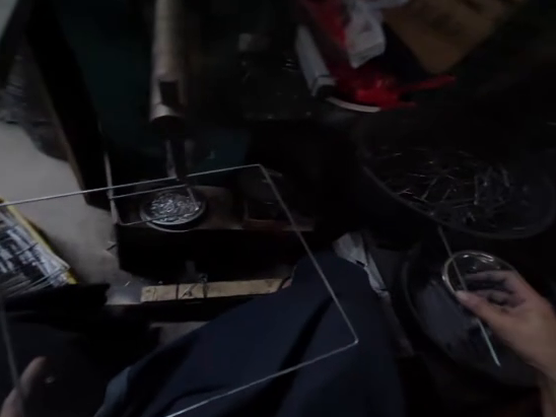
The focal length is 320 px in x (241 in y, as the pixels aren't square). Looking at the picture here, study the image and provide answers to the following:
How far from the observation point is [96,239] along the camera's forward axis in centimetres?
101.9

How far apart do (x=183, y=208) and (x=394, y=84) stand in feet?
2.40

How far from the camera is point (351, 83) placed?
83.7cm

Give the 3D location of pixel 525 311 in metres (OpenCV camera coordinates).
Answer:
(0.252, 0.140, 0.326)

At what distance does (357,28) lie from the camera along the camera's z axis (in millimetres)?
634

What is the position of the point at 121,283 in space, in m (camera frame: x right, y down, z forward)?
(-0.484, 0.306, 0.960)

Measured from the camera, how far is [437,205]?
70.2 cm

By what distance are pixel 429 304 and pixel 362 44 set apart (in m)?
0.72

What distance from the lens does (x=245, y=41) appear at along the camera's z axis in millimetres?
557

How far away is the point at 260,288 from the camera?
0.90 m

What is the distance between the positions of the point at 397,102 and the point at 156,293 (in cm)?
94.7

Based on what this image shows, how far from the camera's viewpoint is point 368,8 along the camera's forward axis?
2.068ft

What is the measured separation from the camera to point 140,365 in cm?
44.0

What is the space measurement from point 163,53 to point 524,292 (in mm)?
500

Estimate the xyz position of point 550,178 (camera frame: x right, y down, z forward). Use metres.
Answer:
(0.603, -0.084, 0.722)

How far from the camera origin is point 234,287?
89.5 centimetres

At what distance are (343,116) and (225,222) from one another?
49.5 cm
